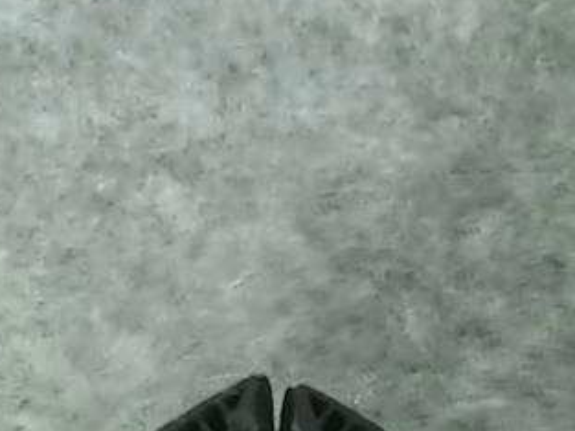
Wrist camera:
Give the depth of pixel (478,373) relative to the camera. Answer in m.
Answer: 0.156 m
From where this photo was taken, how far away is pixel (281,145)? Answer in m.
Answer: 0.161 m
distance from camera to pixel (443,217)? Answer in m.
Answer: 0.159 m
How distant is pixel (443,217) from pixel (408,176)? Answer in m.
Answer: 0.010 m
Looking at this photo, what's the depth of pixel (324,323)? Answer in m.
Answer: 0.158 m
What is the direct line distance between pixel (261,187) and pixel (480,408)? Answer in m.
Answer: 0.060 m
